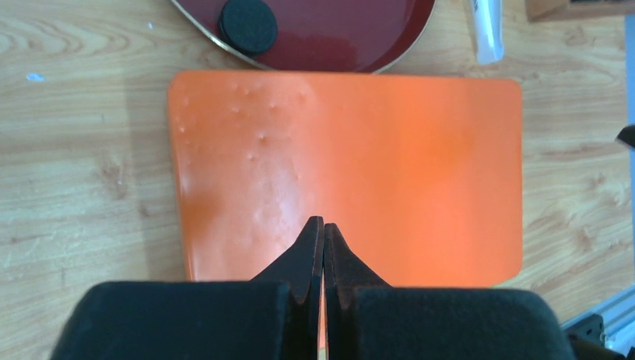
From this vantage point, how far off is the spot at (128, 112)? In mm, please. No need to be exact.

About 249 mm from the camera.

Estimate how far from the lens the spot at (19, 121) is. In mm, please. No need to be exact.

About 222 mm from the camera.

Work out which of the spot at (555, 82) and the spot at (448, 134) is closer to the camera.

Pretty sure it's the spot at (448, 134).

The spot at (510, 220) is further than the spot at (57, 72) by how much? In mm, please. No need to be exact.

It's 100 mm farther away.

please estimate depth for the spot at (552, 94)
In mm, please. No need to be exact.

Its depth is about 479 mm.

